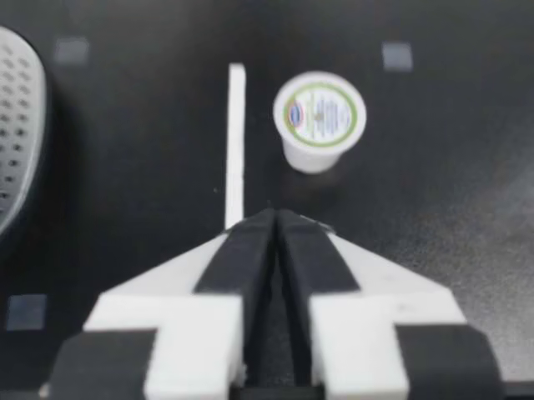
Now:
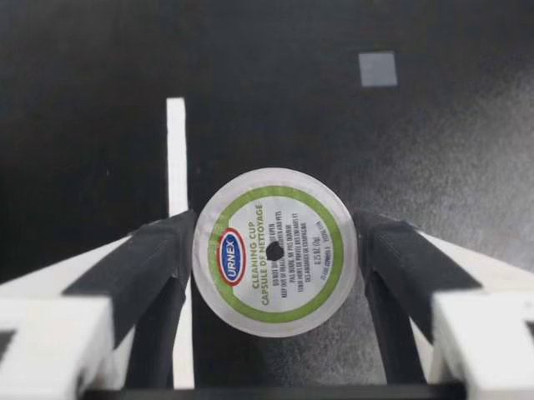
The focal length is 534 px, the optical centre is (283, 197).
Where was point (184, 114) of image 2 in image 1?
[244, 76]
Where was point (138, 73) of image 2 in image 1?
[209, 45]
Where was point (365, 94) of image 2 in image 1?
[387, 72]
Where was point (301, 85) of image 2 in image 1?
[336, 62]
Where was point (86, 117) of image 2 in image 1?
[165, 74]
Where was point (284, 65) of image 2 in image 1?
[323, 47]
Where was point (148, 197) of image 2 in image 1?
[210, 135]
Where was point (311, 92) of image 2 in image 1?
[344, 68]
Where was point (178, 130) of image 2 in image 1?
[238, 88]
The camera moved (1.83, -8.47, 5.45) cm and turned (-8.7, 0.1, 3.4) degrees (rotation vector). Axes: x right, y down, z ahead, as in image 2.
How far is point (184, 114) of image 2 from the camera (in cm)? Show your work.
Same point in image 1: (244, 76)
Lens distortion: small
With the camera's turn undone = (244, 76) rotated by (8.7, -0.1, -3.4) degrees = (231, -10)
Shift in y = -10 − 114 = -124 px
Pixels from centre = -10 − 197 = -207 px
Depth = (focal length × move down − pixels from centre × move ahead) ÷ shift = (534 × (-8.47) − (-207) × 5.45) ÷ (-124) = (-4522.98 − (-1128.15)) ÷ (-124) = -3394.83 ÷ (-124) = 27.4 cm
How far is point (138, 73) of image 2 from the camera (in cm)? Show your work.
Same point in image 1: (209, 45)
Lens distortion: small
With the camera's turn undone = (209, 45) rotated by (8.7, -0.1, -3.4) degrees = (192, -42)
Shift in y = -42 − 73 = -115 px
Pixels from centre = -42 − 197 = -239 px
Depth = (focal length × move down − pixels from centre × move ahead) ÷ shift = (534 × (-8.47) − (-239) × 5.45) ÷ (-115) = (-4522.98 − (-1302.55)) ÷ (-115) = -3220.43 ÷ (-115) = 28.0 cm
